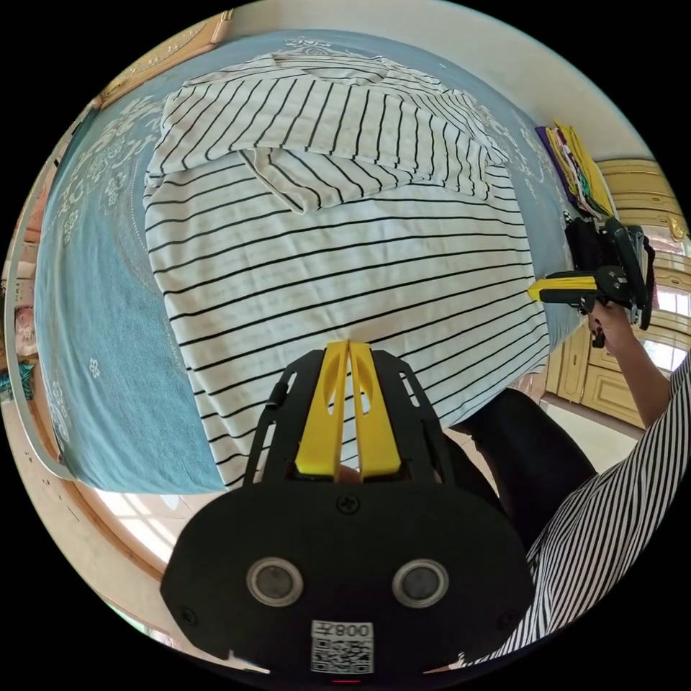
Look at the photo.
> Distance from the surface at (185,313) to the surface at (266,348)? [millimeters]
Best guess: 93 millimeters.
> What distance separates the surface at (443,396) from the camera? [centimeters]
Looks like 25.2 centimeters.
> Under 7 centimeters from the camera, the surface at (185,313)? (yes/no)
no
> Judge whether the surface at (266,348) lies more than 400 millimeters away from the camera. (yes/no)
no
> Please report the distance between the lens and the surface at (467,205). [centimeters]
It's about 22.4 centimeters away.
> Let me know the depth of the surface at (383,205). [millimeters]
Looks like 194 millimeters.
